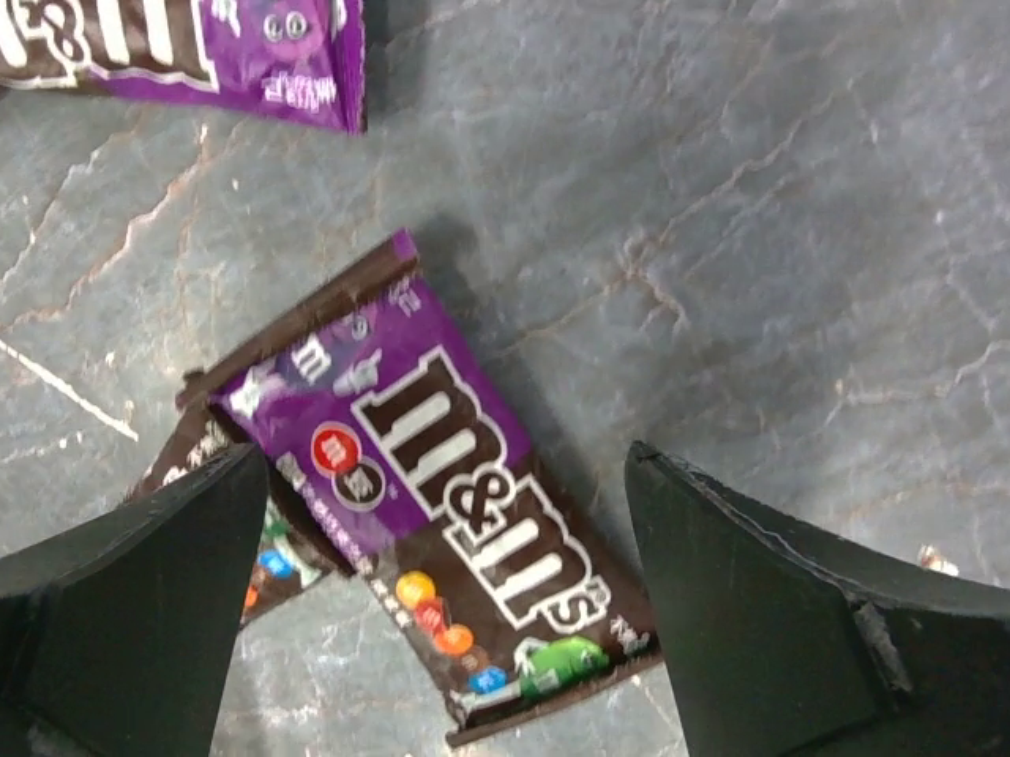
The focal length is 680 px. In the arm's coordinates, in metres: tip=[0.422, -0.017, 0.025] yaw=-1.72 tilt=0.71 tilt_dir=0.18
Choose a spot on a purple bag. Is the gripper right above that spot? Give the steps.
Purple bag: pixel (464, 522)
Where the gripper would land: (443, 457)
Gap right in the image ≈ 0.005 m
Gap up in the image ≈ -0.013 m
Image right, in the arm's axes = (cos(yaw), sin(yaw)) = (cos(-1.72), sin(-1.72)) = (-0.149, -0.989)
Image up, in the arm's axes = (-sin(yaw), cos(yaw)) = (0.989, -0.149)
Move = gap right · image right + gap up · image up = 0.005 · (-0.149, -0.989) + (-0.013) · (0.989, -0.149) = (-0.014, -0.003) m
Target = tip + move = (0.422, -0.017) + (-0.014, -0.003) = (0.408, -0.020) m
Length of the move = √((-0.014)² + (-0.003)²) = 0.014 m
Lined up (within 0.02 m)? 0.014 < 0.02, so yes
